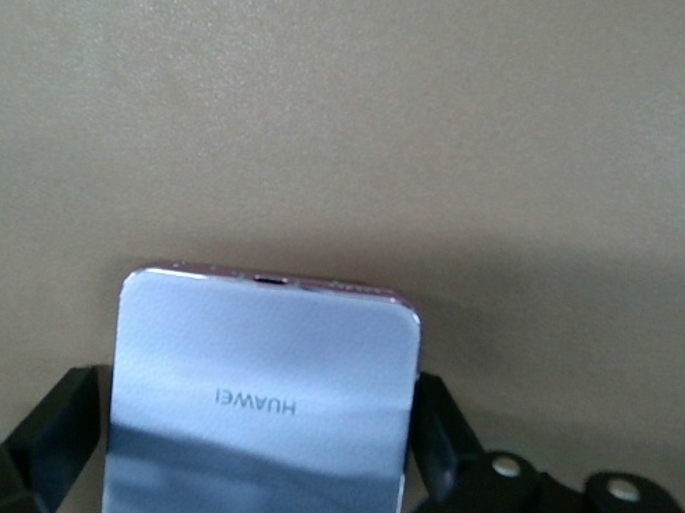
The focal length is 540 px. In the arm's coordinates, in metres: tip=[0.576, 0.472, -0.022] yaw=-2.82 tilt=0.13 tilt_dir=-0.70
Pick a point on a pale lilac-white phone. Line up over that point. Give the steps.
Pale lilac-white phone: at (265, 411)
Going straight down, the gripper lands at: (259, 385)
Offset right in the picture ≈ 0.007 m
Offset up in the picture ≈ 0.008 m, ignoring height (the point only appears below the landing spot because of the viewpoint)
Picture right, in the arm's axes = (cos(yaw), sin(yaw)) = (cos(-2.82), sin(-2.82)) = (-0.949, -0.316)
Picture up, in the arm's axes = (-sin(yaw), cos(yaw)) = (0.316, -0.949)
Move = offset right × picture right + offset up × picture up = 0.007 × (-0.949, -0.316) + 0.008 × (0.316, -0.949) = (-0.004, -0.010) m
New position = tip + move = (0.576, 0.472) + (-0.004, -0.010) = (0.572, 0.462) m
Distance to move = √((-0.004)² + (-0.010)²) = 0.011 m
Lined up before moving (within 0.02 m)? 0.011 < 0.02, so yes
